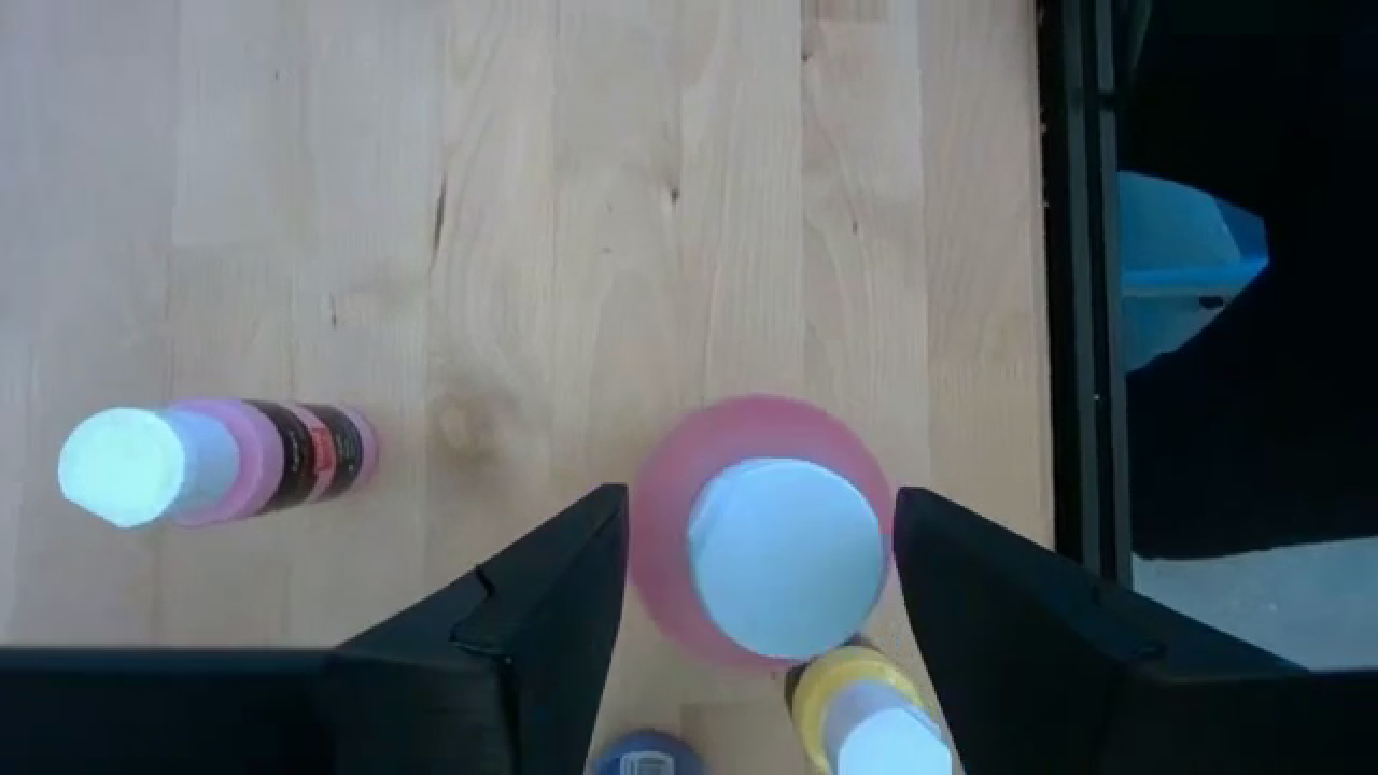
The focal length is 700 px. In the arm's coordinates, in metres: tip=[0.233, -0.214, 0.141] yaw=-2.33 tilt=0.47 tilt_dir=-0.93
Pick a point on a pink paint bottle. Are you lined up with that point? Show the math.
Pink paint bottle: at (207, 461)
Where the gripper would land: (759, 515)
Gap right in the image ≈ -0.121 m
Gap up in the image ≈ 0.010 m
Image right, in the arm's axes = (cos(yaw), sin(yaw)) = (cos(-2.33), sin(-2.33)) = (-0.688, -0.725)
Image up, in the arm's axes = (-sin(yaw), cos(yaw)) = (0.725, -0.688)
Move = gap right × image right + gap up × image up = -0.121 × (-0.688, -0.725) + 0.010 × (0.725, -0.688) = (0.090, 0.081) m
Target = tip + move = (0.233, -0.214) + (0.090, 0.081) = (0.323, -0.133) m
Distance to move = √(0.090² + 0.081²) = 0.121 m
Lined up (within 0.02 m)? 0.121 ≥ 0.02, so no
